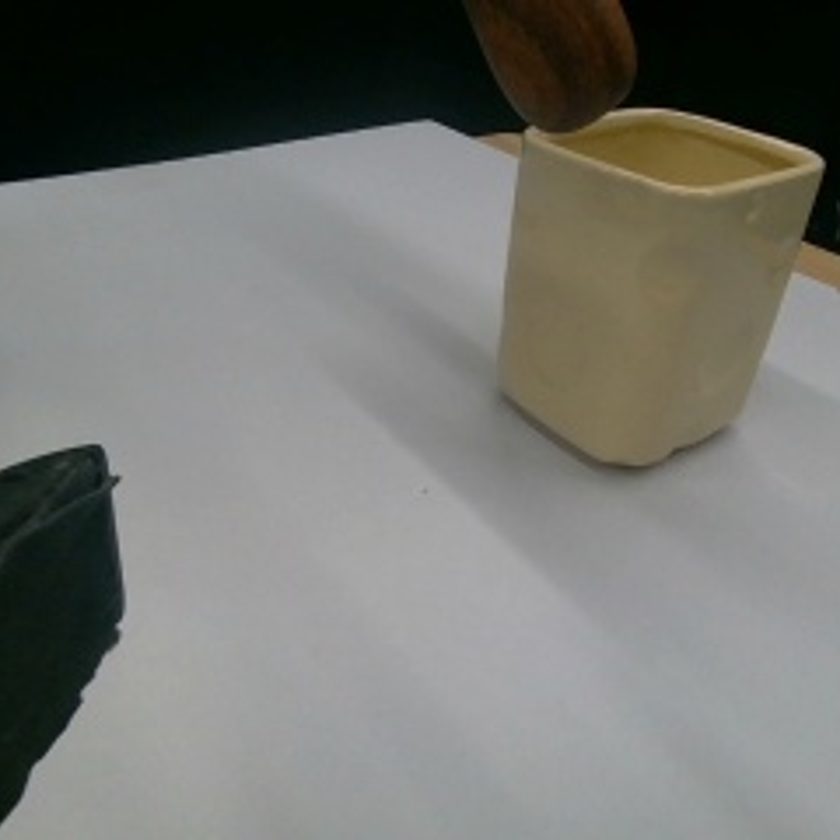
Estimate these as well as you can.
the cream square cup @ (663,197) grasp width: 4 in
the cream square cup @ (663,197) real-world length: 5 in
